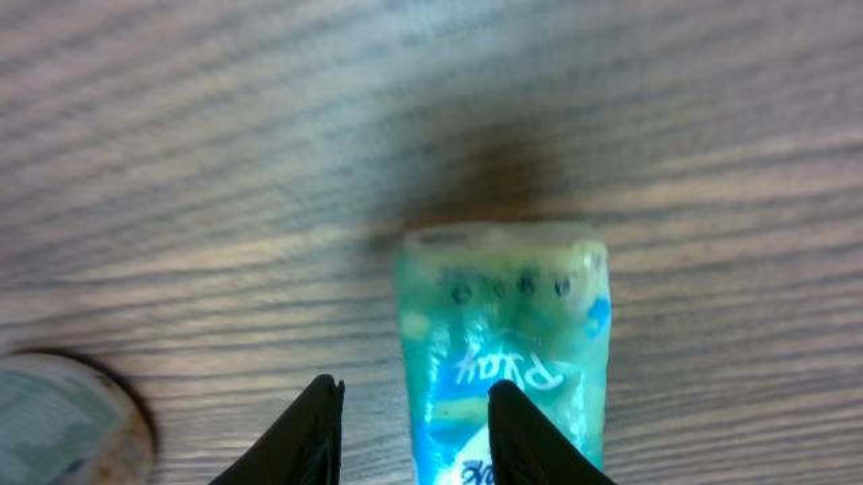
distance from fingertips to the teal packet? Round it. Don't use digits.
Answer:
Three centimetres
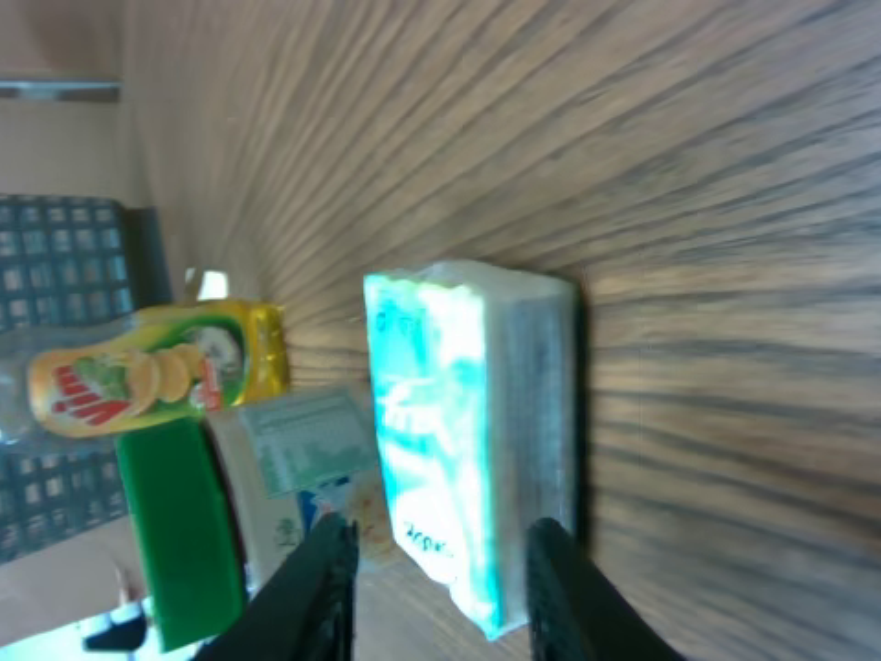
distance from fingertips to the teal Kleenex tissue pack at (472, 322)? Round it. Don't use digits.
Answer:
Four centimetres
